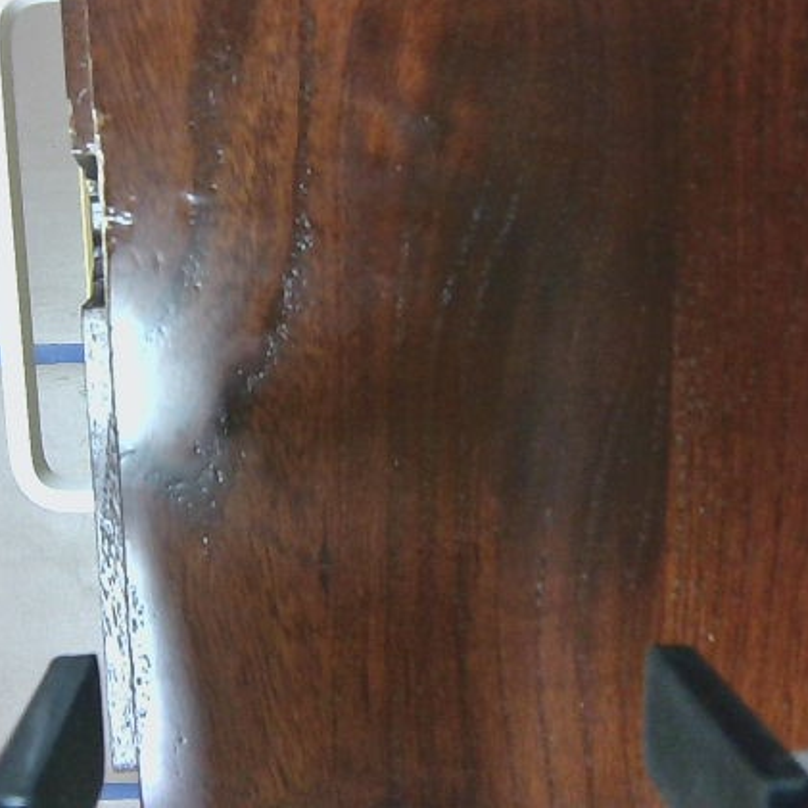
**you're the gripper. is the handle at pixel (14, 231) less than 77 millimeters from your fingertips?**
No

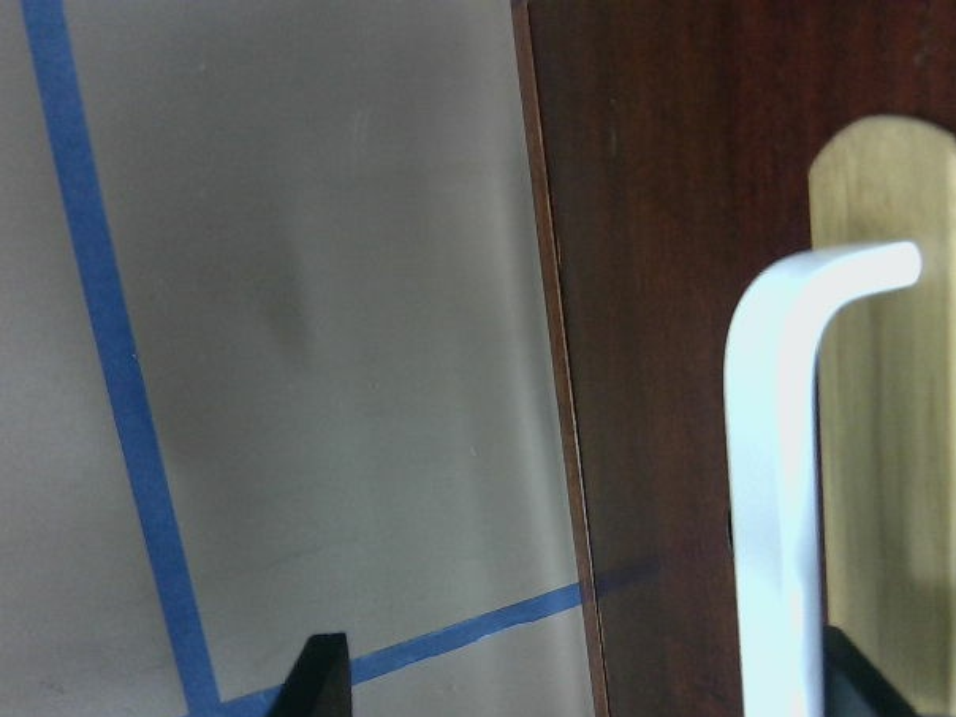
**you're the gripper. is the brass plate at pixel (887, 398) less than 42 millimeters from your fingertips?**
No

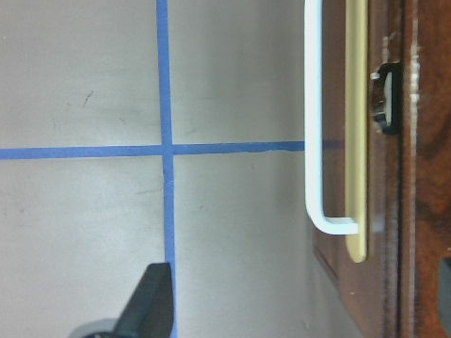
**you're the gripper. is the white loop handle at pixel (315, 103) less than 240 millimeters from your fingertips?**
Yes

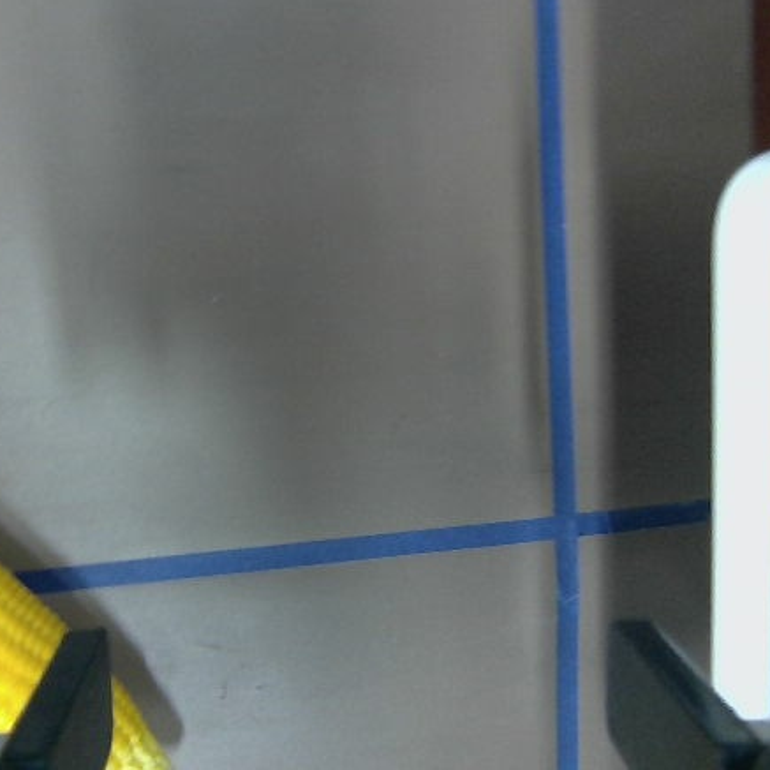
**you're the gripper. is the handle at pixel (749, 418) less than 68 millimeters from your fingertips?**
No

